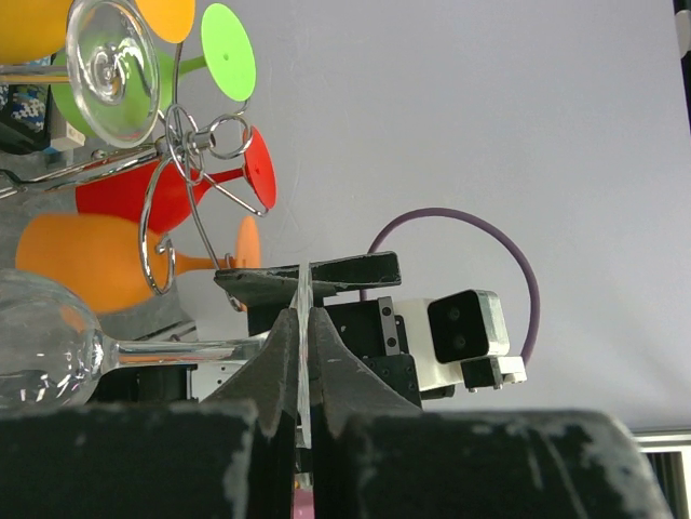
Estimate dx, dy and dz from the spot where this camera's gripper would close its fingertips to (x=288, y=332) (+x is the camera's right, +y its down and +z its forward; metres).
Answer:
(-0.002, 0.000, -0.030)

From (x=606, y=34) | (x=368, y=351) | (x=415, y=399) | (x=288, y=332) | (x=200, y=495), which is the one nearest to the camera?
(x=200, y=495)

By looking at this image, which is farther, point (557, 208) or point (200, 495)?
point (557, 208)

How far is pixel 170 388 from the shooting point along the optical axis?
1.940 feet

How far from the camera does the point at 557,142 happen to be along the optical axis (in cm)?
81.4

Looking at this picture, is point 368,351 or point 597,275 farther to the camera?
point 597,275

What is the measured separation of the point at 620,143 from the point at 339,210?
1.585 ft

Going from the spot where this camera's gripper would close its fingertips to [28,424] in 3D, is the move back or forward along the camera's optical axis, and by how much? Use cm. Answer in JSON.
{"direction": "back", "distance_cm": 11.7}

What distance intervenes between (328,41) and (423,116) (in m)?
0.227

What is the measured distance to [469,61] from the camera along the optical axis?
82.9cm

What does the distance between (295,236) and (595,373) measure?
58.3cm

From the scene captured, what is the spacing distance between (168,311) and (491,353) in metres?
0.711

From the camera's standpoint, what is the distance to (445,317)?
12.17 inches

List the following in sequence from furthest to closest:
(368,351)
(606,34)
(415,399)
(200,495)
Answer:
(606,34)
(368,351)
(415,399)
(200,495)

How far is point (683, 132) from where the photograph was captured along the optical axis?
781 millimetres

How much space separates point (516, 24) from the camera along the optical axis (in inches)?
32.01

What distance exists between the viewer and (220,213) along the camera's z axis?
36.37 inches

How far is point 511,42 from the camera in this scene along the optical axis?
0.817 metres

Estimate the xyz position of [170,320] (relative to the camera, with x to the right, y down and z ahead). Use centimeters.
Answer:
(-33.1, 11.5, 85.5)

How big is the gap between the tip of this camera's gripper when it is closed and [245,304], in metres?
0.138

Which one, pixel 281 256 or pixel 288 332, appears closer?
pixel 288 332

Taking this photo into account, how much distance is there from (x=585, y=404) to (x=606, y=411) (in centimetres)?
3.3

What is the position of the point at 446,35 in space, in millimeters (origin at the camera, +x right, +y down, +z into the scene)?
(176, -395, 833)

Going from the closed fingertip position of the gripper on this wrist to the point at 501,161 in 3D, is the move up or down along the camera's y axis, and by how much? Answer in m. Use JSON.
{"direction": "up", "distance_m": 0.189}

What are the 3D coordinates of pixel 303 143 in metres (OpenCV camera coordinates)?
(-0.081, -0.221, 0.885)

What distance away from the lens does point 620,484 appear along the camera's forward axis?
3.2 cm

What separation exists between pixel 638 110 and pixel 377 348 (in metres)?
0.728
